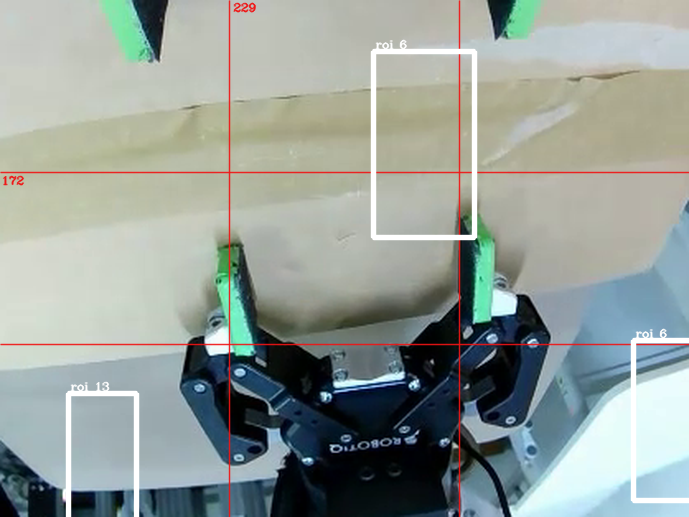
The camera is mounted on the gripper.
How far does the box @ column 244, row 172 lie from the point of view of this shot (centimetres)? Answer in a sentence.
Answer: The estimated depth of the box @ column 244, row 172 from the camera is 19.6 cm.
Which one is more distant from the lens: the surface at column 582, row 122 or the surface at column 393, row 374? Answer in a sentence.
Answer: Between the surface at column 582, row 122 and the surface at column 393, row 374, the more distant from the lens is the surface at column 393, row 374.
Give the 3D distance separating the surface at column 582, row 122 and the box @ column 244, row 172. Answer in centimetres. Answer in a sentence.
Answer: Measured point to point, the surface at column 582, row 122 and the box @ column 244, row 172 are 12.2 cm apart.
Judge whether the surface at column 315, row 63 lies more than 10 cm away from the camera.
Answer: yes
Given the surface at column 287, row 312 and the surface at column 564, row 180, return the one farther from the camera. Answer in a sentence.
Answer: As for the surface at column 287, row 312 and the surface at column 564, row 180, the farther away is the surface at column 287, row 312.
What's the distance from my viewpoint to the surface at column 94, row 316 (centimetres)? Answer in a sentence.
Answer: In this image, the depth of the surface at column 94, row 316 is roughly 23.5 cm.
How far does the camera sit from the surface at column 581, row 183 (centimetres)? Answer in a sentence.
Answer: The estimated depth of the surface at column 581, row 183 from the camera is 22.9 cm.
